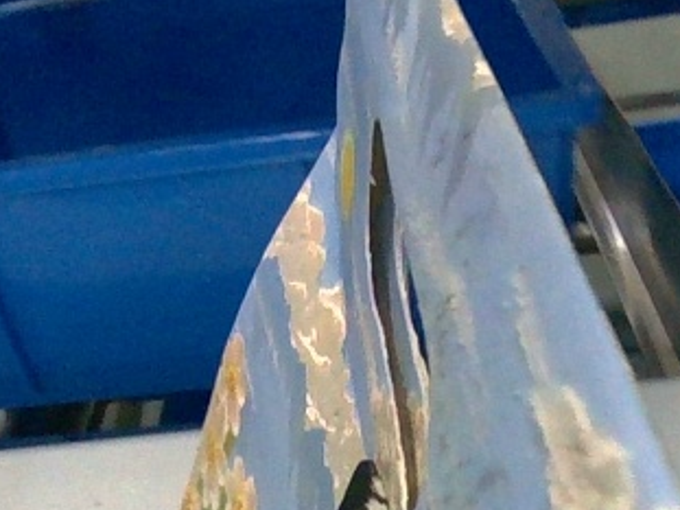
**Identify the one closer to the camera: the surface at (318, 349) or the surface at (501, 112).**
the surface at (501, 112)

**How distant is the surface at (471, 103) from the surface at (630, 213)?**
21 inches

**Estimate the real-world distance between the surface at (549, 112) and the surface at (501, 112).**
14 inches

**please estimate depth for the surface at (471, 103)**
3 inches

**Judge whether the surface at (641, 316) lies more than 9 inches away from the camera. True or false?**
true

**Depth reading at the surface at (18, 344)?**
20 inches

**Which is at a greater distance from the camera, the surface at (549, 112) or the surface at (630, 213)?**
the surface at (630, 213)

